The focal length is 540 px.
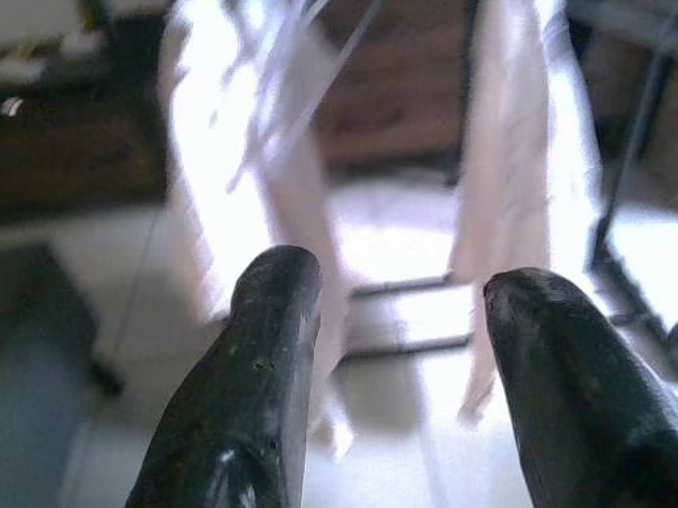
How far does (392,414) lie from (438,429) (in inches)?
3.08

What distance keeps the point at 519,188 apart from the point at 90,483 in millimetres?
800

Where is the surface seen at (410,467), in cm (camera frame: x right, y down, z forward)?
(11.0, 32.9, 83.2)

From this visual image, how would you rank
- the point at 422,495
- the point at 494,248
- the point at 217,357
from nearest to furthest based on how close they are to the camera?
the point at 217,357, the point at 494,248, the point at 422,495

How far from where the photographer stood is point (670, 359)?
0.883m

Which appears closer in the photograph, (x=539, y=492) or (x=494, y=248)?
(x=539, y=492)

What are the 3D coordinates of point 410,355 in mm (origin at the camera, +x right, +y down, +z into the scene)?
(128, 181, 966)

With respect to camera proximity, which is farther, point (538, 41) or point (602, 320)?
point (538, 41)

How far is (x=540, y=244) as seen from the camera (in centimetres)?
48.2

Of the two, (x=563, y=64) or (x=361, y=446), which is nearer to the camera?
(x=563, y=64)

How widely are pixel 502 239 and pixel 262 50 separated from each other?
1.062ft

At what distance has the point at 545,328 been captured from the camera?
0.254 ft

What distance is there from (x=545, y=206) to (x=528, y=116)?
0.306 ft

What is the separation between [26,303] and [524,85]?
29.05 inches

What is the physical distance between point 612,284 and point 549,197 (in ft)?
2.198

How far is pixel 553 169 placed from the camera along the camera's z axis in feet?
1.502

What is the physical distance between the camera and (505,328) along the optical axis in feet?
0.312

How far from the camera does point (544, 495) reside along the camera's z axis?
75 mm

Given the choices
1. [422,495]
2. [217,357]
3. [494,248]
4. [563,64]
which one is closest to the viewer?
[217,357]

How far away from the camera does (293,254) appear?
98 mm

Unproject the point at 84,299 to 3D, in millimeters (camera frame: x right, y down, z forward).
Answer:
(-415, 75, 887)

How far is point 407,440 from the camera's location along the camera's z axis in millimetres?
860

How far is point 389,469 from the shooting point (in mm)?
834
